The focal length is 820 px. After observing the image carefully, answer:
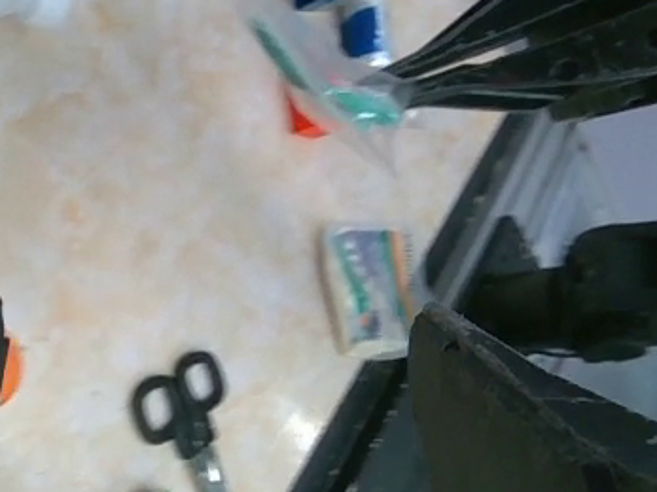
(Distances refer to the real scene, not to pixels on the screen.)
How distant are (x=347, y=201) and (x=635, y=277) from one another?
0.644 feet

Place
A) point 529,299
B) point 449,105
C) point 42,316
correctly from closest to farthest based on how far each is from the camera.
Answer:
1. point 449,105
2. point 42,316
3. point 529,299

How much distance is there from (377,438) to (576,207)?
41.6 cm

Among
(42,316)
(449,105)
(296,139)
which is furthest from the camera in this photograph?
(296,139)

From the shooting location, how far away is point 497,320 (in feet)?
2.142

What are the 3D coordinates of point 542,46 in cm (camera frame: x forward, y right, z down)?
(29.5, 7.3, -6.9)

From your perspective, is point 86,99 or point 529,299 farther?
point 529,299

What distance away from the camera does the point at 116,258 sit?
0.410 metres

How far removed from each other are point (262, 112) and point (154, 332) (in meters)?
0.170

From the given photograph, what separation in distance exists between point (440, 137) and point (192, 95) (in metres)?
0.277

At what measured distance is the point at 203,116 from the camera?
0.477 m

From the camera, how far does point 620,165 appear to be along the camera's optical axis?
3.024 ft

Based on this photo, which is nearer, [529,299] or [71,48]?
[71,48]

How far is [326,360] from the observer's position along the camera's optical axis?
1.736 feet

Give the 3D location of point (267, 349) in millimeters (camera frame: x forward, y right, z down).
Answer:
(488, -37, 61)

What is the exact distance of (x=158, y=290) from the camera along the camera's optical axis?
16.87 inches

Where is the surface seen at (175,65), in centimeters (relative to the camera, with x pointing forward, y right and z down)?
(46.4, -8.9, -10.5)

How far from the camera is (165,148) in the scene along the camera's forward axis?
0.448 m

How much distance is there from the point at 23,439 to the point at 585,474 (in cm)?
31.9

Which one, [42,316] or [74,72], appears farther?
[74,72]

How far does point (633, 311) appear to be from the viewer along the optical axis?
1.881 ft

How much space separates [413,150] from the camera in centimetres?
65.5

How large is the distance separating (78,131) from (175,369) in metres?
0.135
